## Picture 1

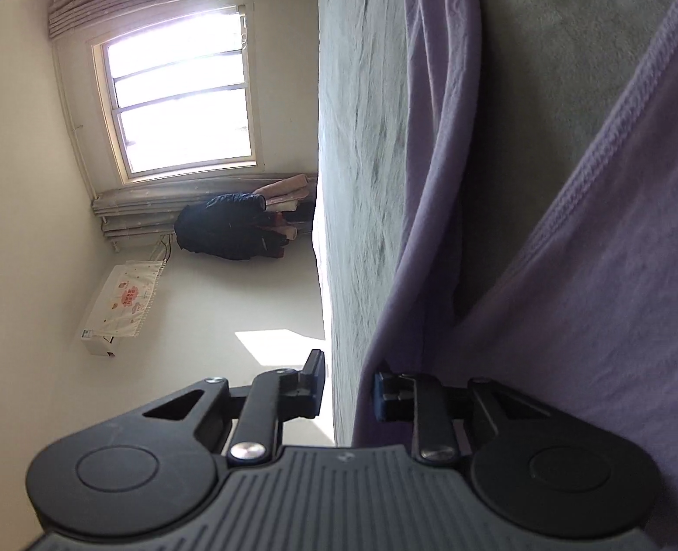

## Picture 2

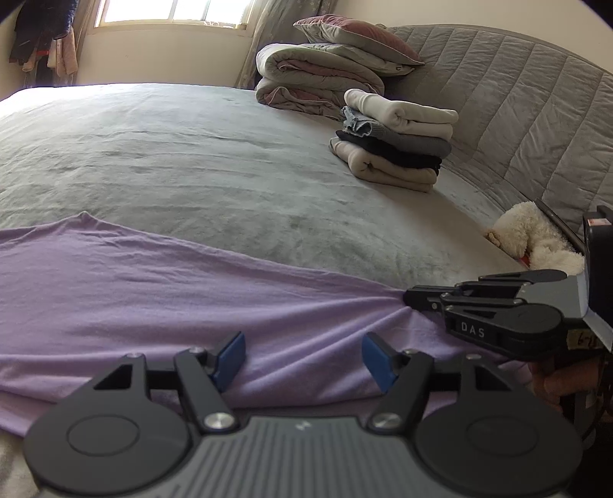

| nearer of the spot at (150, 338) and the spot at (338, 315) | spot at (150, 338) |
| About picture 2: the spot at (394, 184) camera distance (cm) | 51 |
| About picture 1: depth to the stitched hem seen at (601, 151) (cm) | 5 |
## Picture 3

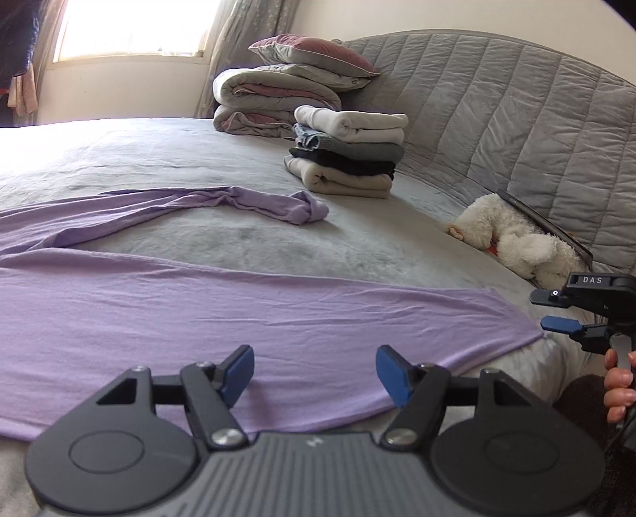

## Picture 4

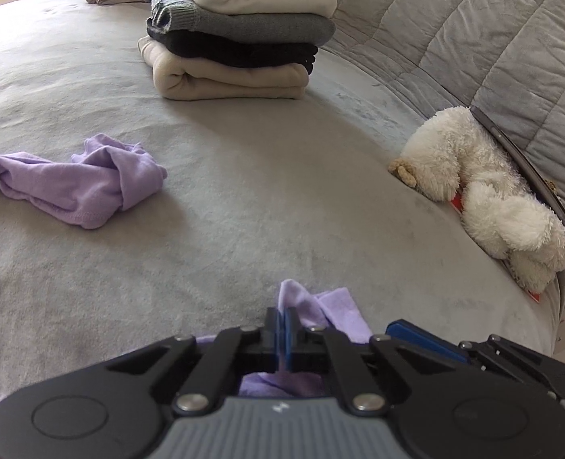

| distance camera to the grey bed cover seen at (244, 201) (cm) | 22 |
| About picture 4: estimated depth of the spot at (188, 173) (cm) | 22 |
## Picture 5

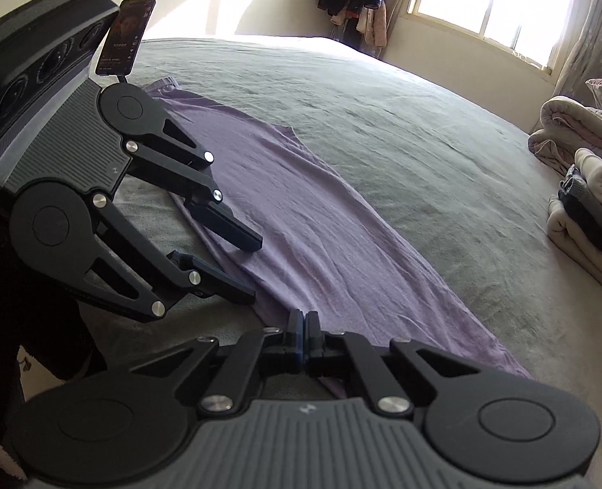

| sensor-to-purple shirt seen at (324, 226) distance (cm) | 25 |
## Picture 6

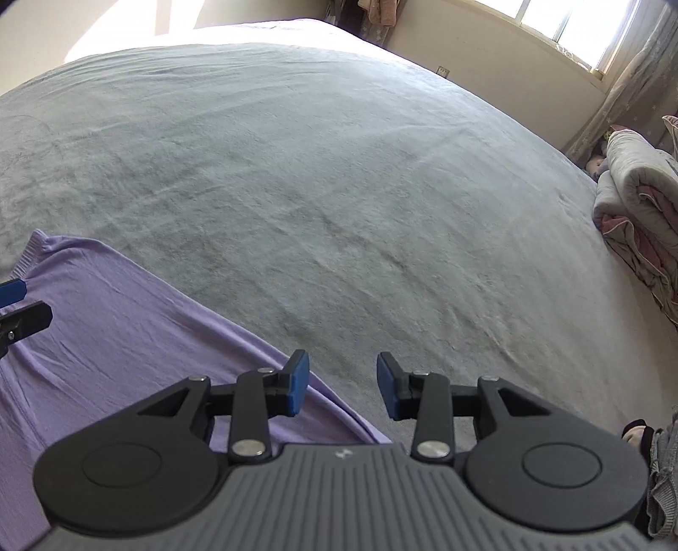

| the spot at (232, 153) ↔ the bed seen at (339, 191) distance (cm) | 15 |
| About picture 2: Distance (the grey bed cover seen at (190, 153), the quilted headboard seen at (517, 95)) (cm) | 95 |
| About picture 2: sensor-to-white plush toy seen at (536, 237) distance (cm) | 43 |
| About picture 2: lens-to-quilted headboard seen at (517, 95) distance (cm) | 58 |
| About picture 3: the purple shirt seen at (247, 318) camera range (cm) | 20 |
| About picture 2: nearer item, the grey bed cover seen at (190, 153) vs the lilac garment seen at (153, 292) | lilac garment |
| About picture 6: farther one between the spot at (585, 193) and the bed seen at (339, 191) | spot at (585, 193) |
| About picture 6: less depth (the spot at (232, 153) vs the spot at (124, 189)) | spot at (124, 189) |
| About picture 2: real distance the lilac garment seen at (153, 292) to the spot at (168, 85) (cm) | 137 |
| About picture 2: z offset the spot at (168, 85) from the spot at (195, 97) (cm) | 21 |
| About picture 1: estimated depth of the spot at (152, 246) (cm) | 282 |
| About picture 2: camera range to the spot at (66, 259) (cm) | 16 |
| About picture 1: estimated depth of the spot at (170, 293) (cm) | 242 |
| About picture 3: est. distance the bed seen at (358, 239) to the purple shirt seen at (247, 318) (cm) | 21 |
